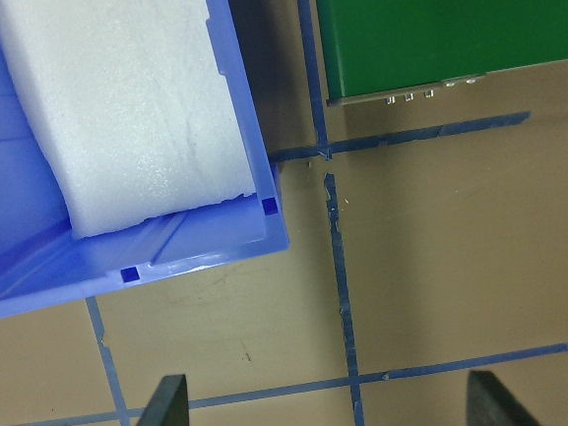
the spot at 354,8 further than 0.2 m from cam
Yes.
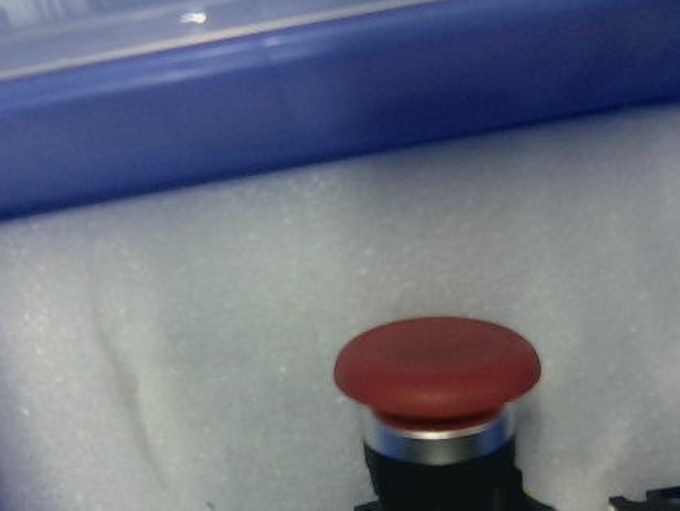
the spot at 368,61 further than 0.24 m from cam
No.
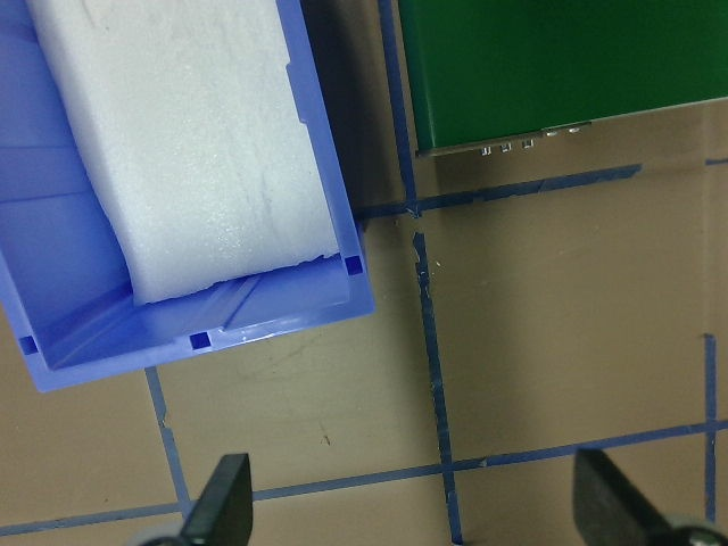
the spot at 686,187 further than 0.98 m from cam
No.
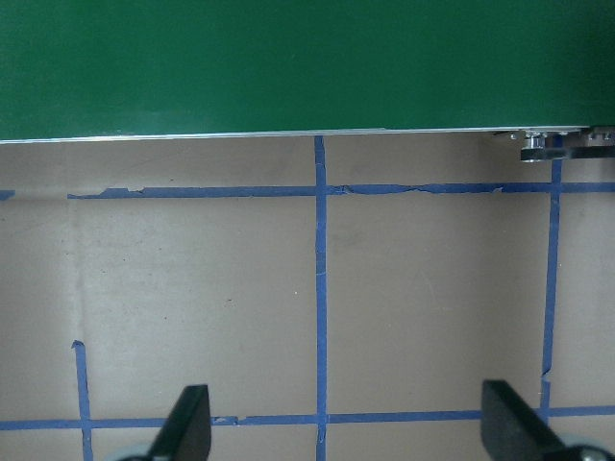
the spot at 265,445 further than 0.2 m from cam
Yes.
